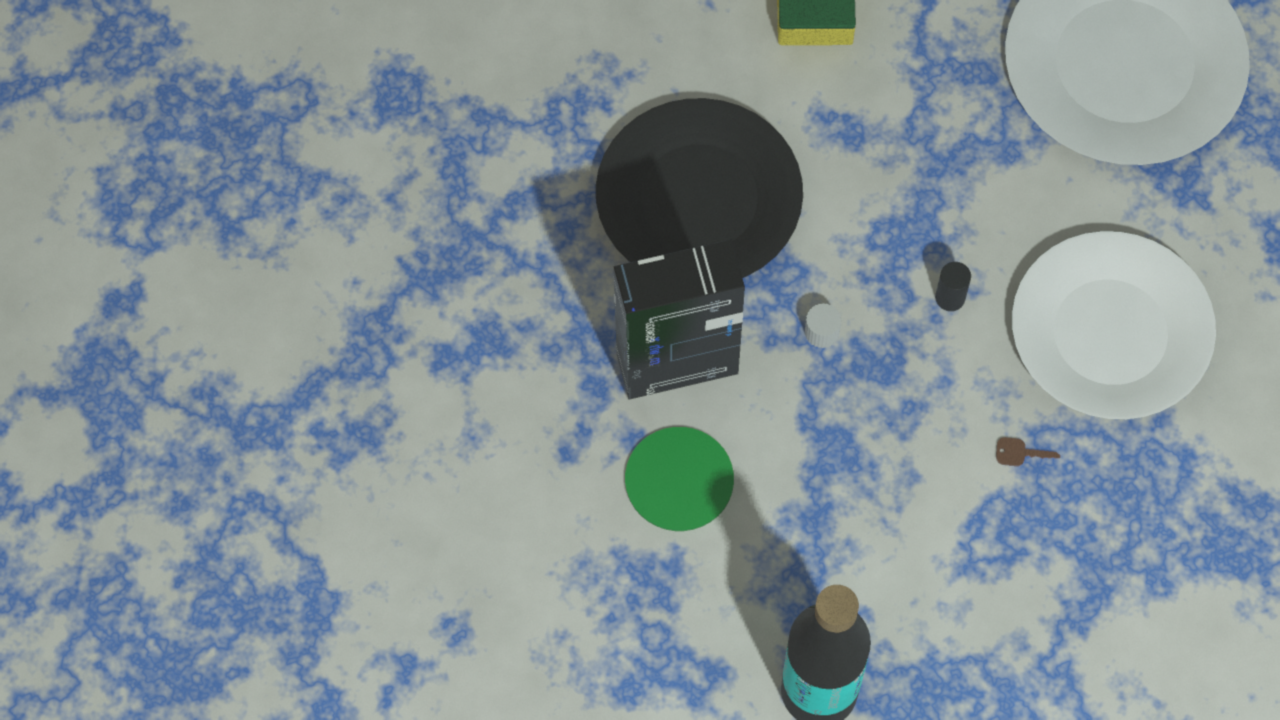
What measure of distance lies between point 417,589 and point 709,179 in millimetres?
424

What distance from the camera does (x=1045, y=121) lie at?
2.304 meters

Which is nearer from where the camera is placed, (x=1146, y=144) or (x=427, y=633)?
(x=427, y=633)

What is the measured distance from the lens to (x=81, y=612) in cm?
216.6

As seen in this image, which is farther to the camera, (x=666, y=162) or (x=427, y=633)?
(x=666, y=162)

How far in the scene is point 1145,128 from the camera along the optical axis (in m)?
2.308

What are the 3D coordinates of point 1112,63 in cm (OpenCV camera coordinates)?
(40.0, -25.1, 233.4)

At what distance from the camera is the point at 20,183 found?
230.4cm

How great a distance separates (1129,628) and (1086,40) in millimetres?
517

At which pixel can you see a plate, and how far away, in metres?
(699,183), 2.295 metres

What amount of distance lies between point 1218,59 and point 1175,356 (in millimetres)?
275

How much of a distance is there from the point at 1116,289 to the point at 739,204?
317mm

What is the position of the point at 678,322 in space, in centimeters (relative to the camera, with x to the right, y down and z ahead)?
(2.9, -2.9, 210.1)

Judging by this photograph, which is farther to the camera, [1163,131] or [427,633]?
[1163,131]

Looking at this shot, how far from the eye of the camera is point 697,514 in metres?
2.188

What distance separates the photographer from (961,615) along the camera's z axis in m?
2.161

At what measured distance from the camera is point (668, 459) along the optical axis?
7.236 feet

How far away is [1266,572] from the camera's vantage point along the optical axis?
7.126 feet
